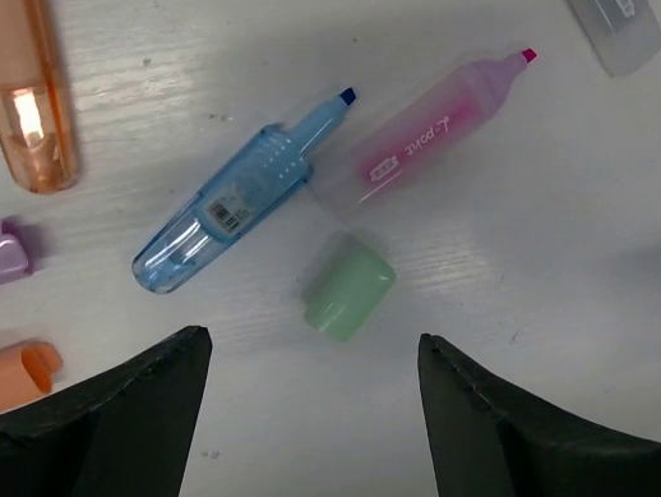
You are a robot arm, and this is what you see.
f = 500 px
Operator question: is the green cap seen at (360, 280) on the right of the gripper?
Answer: Yes
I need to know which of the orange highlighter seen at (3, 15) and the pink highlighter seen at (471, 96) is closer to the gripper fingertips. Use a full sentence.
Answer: Comparing distances from the fingertips to the orange highlighter seen at (3, 15) and to the pink highlighter seen at (471, 96), the shorter one belongs to the pink highlighter.
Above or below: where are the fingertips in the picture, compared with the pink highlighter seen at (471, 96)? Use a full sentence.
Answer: The fingertips appear below the pink highlighter seen at (471, 96) in the picture.
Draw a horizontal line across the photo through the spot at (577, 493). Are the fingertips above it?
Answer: Yes.
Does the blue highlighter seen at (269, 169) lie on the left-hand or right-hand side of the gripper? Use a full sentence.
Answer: With the gripper as reference, the blue highlighter seen at (269, 169) sits to the left.
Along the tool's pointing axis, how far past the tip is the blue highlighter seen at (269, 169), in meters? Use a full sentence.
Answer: The forward distance from the fingertips along the approach axis to the blue highlighter seen at (269, 169) is 0.074 meters.
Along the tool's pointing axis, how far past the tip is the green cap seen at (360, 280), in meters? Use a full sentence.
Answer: Ignoring sideways offset, the green cap seen at (360, 280) is ahead of the fingertips along the approach axis by 0.054 meters.
